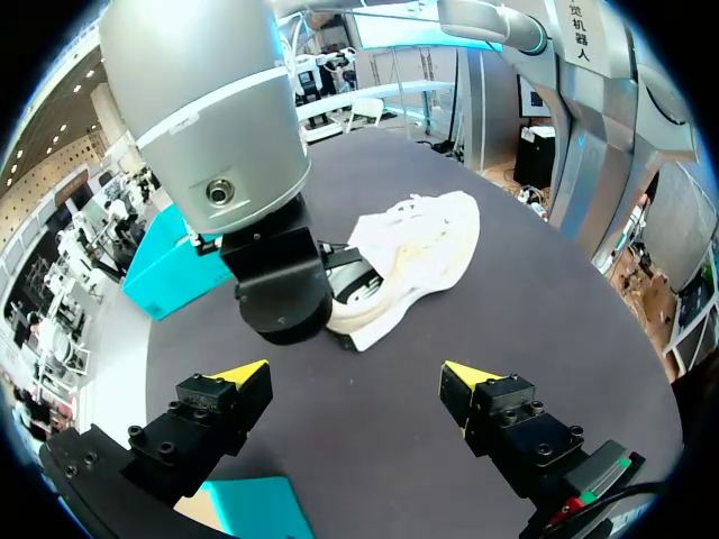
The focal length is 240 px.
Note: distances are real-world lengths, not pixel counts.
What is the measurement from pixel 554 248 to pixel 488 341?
0.262 metres

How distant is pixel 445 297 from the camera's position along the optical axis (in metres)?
0.347

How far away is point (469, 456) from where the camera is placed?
19.8cm

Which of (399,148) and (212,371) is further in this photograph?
(399,148)

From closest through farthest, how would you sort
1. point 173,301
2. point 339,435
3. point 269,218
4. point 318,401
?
point 269,218 → point 339,435 → point 318,401 → point 173,301

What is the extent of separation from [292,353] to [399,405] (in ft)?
0.575

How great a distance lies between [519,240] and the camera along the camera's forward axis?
38.1cm

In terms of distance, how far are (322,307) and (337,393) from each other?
7.35 inches

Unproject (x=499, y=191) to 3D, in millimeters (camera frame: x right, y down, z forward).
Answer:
(351, -207, 485)

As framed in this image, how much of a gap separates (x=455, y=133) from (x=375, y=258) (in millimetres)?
2712

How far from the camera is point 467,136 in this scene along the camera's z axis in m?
1.644

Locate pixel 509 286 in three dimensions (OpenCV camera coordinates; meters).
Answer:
(0.247, 0.019, 0.329)

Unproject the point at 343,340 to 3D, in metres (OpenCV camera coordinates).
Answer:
(-0.019, 0.089, 0.314)

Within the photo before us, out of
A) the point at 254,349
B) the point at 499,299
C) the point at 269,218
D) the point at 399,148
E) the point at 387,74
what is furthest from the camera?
the point at 387,74

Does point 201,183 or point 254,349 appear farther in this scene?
point 254,349

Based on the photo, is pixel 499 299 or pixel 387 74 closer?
pixel 499 299

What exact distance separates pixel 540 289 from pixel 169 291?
0.742 metres

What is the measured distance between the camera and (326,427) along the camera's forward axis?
260mm

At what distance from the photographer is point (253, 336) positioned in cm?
37.3

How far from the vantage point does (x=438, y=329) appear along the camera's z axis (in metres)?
0.317

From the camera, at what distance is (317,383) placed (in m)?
0.303

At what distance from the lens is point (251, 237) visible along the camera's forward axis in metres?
0.150

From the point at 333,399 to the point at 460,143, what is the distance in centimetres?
256.7
